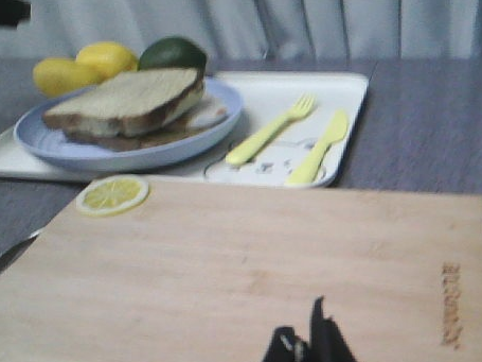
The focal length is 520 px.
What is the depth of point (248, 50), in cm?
75.8
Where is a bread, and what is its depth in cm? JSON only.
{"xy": [135, 103], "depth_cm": 48.3}
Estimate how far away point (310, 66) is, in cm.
71.5
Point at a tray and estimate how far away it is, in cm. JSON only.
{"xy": [269, 92], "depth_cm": 63.1}
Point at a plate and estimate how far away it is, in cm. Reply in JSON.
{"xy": [48, 143], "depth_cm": 51.6}
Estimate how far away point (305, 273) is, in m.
0.34
